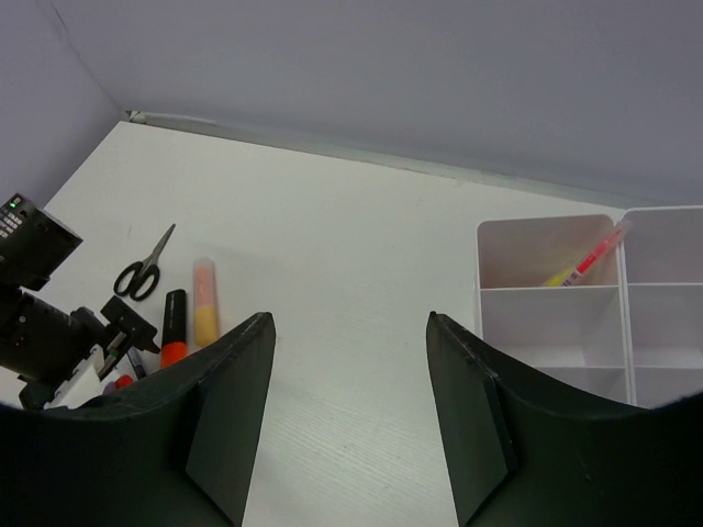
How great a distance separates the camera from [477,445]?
0.291 feet

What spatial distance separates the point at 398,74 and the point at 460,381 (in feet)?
1.438

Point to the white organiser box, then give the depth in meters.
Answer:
(549, 294), 0.311 meters

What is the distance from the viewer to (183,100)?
690 millimetres

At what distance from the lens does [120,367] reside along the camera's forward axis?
488mm

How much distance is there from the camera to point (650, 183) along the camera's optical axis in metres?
0.452

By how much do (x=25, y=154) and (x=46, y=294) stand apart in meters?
0.251

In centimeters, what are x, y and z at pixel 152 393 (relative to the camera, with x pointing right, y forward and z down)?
(-3.6, 7.9, 2.4)

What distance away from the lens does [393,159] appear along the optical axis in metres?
0.580

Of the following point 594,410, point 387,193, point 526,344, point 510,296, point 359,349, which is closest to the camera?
point 594,410

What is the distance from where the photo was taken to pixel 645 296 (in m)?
0.301

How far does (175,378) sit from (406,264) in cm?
40.0

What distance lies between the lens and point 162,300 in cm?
52.6

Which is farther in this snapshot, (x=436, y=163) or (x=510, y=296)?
(x=436, y=163)

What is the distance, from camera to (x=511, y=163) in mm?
512

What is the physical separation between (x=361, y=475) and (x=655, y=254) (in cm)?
29.6

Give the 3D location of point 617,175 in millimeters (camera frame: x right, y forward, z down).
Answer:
(290, 461, -93)

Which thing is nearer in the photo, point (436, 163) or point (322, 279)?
point (322, 279)
